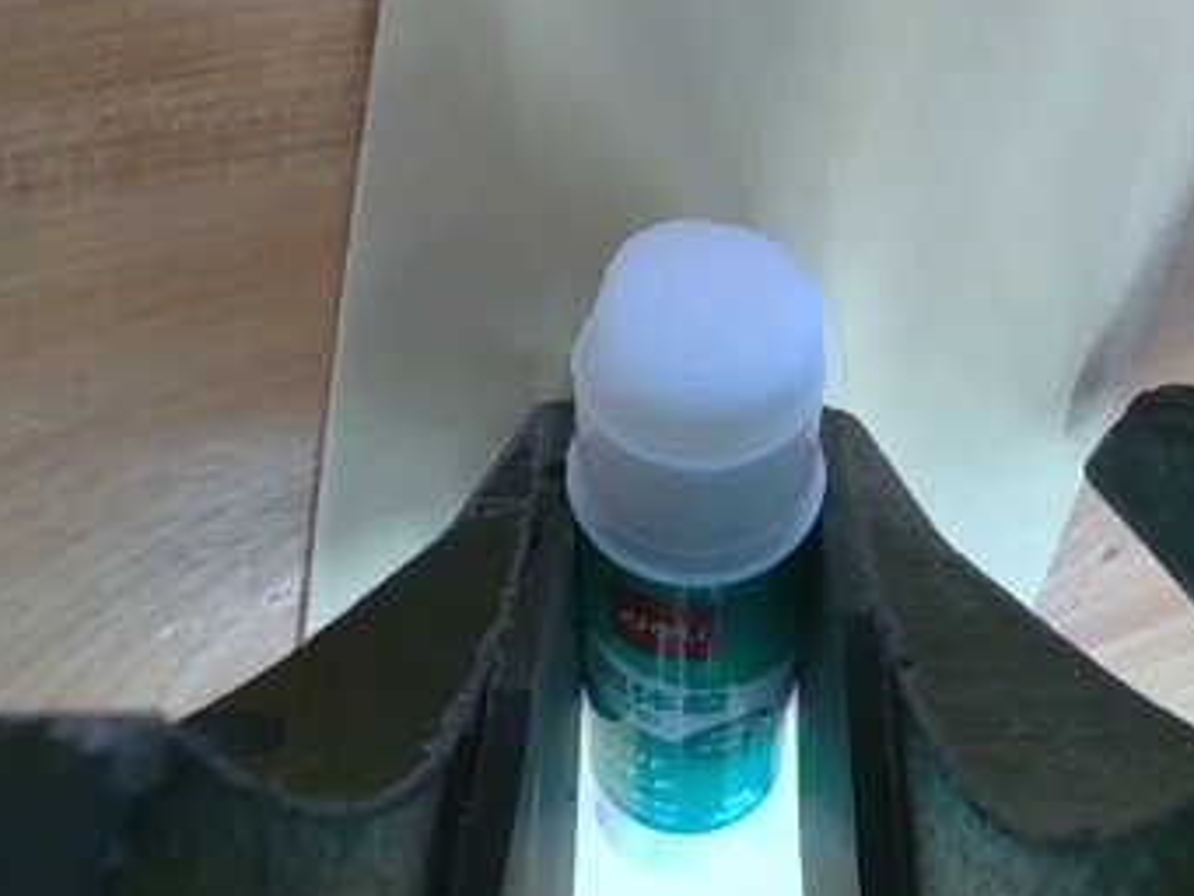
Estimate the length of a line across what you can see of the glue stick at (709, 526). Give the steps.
Actual size ≈ 1.7 cm
Edge pixels: (579, 526), (810, 526)
Size in the image = 810 - 579 = 231 px
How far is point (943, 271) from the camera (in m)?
0.172
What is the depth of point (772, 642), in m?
0.118
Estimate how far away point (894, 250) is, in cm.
16.5
